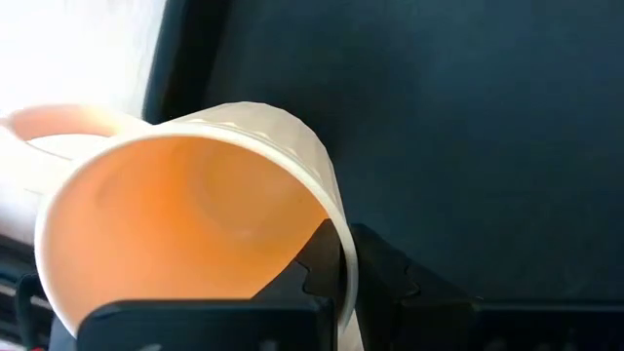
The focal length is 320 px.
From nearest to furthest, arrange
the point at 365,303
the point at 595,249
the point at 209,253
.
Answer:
the point at 365,303 < the point at 209,253 < the point at 595,249

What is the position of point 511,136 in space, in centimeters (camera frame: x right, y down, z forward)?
(10.9, -2.3, 17.3)

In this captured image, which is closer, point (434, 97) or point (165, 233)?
point (165, 233)

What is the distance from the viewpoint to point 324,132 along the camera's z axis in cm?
17.6

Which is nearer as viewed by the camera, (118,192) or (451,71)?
(118,192)

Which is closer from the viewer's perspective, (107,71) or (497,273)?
(107,71)

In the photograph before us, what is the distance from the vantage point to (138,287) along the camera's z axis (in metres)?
0.116

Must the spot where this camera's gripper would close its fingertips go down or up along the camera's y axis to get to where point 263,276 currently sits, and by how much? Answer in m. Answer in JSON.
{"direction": "down", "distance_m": 0.026}

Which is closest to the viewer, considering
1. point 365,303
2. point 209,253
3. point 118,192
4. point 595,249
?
point 365,303

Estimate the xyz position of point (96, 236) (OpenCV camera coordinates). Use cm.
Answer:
(-7.5, 2.0, 10.8)

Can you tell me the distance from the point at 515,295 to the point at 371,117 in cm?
15.9

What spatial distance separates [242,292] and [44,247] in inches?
2.82

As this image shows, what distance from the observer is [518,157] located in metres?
0.177

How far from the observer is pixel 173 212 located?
0.144 meters

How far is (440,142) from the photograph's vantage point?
0.577ft

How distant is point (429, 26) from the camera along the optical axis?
155mm

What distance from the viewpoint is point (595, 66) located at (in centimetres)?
15.9

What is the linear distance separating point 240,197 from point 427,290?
4.77 inches

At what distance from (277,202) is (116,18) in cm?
12.5

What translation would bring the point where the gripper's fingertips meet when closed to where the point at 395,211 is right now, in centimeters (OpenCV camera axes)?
(3.9, 0.1, 8.2)

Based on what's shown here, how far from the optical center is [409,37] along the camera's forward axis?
0.515ft

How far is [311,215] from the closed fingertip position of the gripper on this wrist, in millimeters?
48

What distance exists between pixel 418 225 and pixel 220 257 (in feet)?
0.388

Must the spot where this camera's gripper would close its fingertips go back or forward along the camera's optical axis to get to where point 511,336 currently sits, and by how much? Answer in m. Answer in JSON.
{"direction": "back", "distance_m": 0.073}

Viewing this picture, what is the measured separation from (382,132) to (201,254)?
11.2 centimetres

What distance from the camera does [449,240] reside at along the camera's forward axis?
0.198 meters

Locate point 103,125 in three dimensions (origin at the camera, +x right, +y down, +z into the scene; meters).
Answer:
(-0.081, -0.020, 0.121)
